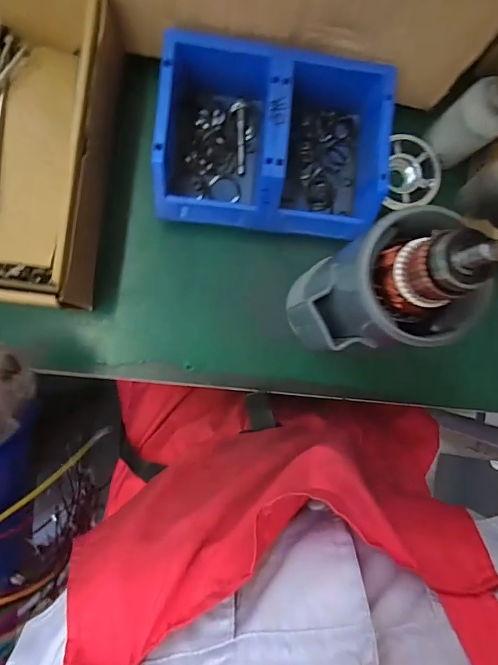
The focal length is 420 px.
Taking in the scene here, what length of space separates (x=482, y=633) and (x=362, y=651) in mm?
54

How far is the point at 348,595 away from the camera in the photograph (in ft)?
0.65

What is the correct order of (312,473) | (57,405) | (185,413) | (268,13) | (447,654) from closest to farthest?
1. (447,654)
2. (312,473)
3. (268,13)
4. (185,413)
5. (57,405)

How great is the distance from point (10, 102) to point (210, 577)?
0.42 metres

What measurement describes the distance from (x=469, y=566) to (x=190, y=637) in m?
0.14

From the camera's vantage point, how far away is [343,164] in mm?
451

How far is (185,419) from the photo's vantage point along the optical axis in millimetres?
510

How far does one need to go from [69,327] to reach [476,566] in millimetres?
380

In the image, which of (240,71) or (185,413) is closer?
(240,71)

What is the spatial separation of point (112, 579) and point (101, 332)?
252mm

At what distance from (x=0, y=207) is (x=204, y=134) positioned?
0.21m

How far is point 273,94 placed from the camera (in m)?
0.38

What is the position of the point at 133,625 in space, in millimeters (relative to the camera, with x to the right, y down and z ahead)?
(-55, 138, 197)

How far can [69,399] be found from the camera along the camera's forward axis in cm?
89.8

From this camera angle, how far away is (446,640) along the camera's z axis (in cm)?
18.1

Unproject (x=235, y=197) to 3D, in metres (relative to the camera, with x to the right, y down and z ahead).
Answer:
(-0.014, -0.142, 0.442)

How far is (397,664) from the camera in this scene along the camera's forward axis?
0.570ft

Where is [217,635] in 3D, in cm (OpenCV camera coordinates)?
(-1.4, 13.9, 19.3)

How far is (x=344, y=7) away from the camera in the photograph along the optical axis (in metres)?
0.36

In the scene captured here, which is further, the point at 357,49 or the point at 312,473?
the point at 357,49

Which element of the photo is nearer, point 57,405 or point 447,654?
point 447,654

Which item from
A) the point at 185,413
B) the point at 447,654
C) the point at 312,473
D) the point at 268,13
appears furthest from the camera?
the point at 185,413

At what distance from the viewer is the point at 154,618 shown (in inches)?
7.74
